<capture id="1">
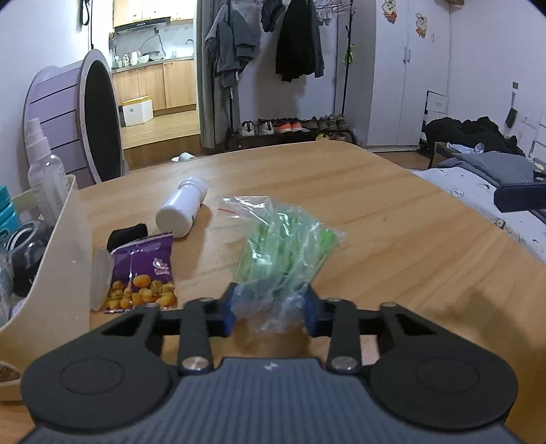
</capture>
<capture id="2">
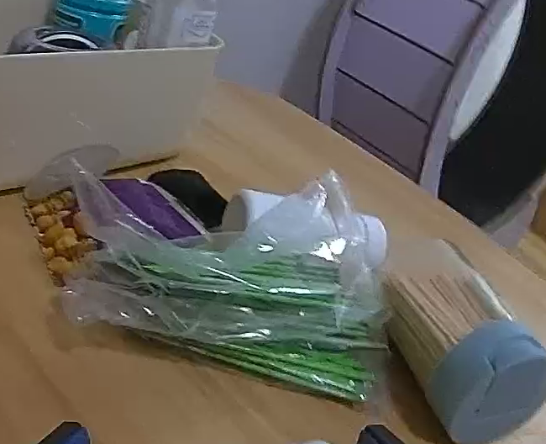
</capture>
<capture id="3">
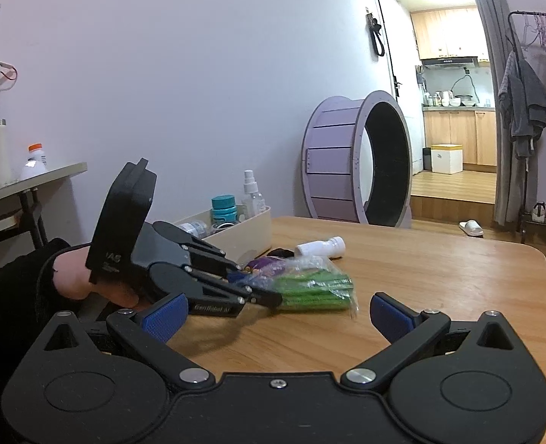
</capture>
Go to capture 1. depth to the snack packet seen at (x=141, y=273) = 16.7 centimeters
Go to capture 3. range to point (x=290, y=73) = 132.7 centimeters
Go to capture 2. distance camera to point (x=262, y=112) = 48.2 centimeters
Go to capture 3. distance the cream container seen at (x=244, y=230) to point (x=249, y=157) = 85.1 centimeters
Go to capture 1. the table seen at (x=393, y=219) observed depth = 25.4 centimeters
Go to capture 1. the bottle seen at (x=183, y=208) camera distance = 21.1 centimeters
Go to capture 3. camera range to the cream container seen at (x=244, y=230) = 43.2 centimeters
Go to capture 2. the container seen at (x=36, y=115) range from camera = 26.0 centimeters
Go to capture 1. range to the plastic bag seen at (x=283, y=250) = 16.6 centimeters
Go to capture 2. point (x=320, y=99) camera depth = 121.0 centimeters
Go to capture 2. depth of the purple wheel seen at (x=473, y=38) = 96.2 centimeters
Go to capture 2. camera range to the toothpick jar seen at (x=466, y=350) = 21.6 centimeters
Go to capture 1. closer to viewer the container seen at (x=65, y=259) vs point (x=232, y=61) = the container seen at (x=65, y=259)
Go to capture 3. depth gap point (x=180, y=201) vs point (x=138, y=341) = 95.7 centimeters
